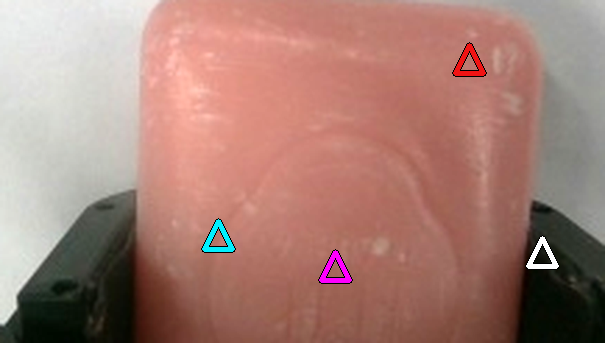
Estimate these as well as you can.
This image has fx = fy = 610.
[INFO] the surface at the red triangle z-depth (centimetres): 7.0
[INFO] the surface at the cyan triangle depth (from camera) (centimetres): 6.9
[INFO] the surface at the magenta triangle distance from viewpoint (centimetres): 6.9
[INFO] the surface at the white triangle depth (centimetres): 7.9
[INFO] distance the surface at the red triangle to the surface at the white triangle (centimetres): 2.7
